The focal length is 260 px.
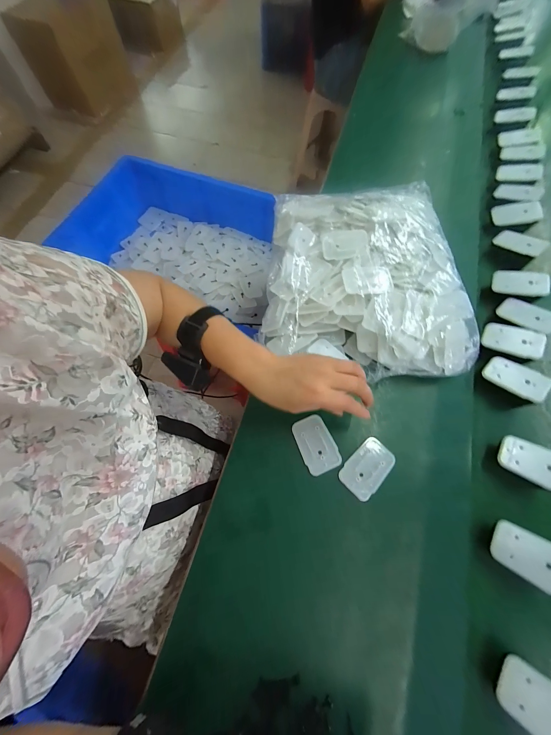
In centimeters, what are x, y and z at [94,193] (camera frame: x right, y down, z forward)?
(-46.6, -44.7, 67.1)

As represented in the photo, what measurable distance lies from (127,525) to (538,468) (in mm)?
431

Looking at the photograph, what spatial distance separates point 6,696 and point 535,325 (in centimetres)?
62.8

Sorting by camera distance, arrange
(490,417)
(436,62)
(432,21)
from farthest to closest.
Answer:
(436,62) > (432,21) > (490,417)

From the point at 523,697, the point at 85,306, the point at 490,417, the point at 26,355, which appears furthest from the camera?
the point at 490,417

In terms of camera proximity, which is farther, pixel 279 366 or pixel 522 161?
pixel 522 161

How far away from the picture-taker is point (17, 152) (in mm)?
1315

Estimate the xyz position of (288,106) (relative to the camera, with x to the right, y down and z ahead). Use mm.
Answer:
(74, -1466, 1468)

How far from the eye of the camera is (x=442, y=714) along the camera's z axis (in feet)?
0.942

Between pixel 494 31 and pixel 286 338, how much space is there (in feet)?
3.281

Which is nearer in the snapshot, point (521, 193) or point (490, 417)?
point (490, 417)

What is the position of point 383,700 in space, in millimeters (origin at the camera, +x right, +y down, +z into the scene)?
(104, 322, 253)

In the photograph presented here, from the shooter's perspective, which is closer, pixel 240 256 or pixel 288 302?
pixel 288 302

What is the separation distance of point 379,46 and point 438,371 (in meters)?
1.005

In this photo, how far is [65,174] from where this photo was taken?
1327mm

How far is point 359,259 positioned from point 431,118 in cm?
49.0

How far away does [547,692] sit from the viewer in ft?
0.764

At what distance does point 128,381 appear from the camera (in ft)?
0.659

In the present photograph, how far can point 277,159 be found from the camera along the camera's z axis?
5.260ft

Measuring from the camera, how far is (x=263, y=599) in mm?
303

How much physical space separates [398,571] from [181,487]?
10.99 inches

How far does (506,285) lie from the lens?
395mm

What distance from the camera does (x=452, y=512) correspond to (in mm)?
320
